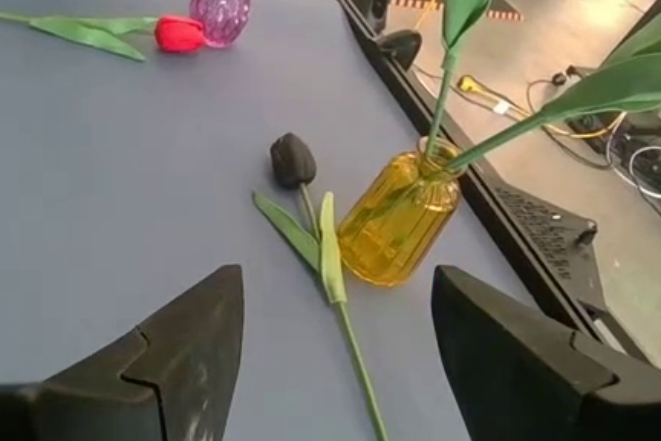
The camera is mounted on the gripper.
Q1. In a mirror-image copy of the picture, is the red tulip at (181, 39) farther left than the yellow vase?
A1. no

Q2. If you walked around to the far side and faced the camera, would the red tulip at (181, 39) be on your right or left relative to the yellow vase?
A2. right

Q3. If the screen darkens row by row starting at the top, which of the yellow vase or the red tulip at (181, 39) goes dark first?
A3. the red tulip

